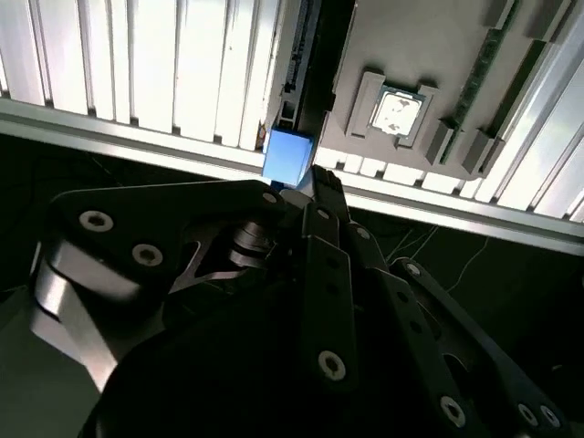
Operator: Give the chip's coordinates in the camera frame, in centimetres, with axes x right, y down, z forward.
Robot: (9.0, -8.8, 29.9)
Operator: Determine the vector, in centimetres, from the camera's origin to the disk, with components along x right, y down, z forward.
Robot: (-0.1, -3.0, 17.6)
